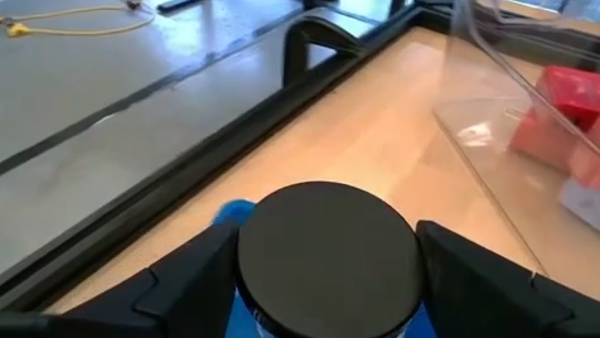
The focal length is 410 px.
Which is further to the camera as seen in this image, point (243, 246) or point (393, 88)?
point (393, 88)

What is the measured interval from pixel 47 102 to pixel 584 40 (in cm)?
192.1

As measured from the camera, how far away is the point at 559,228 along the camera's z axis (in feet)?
0.874

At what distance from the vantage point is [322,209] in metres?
0.104

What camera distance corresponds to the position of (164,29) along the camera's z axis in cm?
233.9

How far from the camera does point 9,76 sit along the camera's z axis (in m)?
1.867

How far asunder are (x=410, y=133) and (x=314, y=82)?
0.090 metres

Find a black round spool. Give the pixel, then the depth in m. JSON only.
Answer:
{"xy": [324, 265], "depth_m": 0.093}

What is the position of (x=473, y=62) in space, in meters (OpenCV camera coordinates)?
(0.129, -0.079, 0.306)

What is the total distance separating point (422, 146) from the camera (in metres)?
0.320

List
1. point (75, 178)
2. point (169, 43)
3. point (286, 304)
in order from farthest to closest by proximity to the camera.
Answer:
point (169, 43)
point (75, 178)
point (286, 304)

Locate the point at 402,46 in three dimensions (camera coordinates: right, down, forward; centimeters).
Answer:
(11.2, -13.4, 44.9)

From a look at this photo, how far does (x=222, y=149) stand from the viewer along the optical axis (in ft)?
0.910

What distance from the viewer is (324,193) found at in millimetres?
108

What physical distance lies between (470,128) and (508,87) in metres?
0.079

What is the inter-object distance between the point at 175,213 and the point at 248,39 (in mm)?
2212

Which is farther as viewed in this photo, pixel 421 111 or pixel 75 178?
pixel 75 178

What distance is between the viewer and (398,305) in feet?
0.292
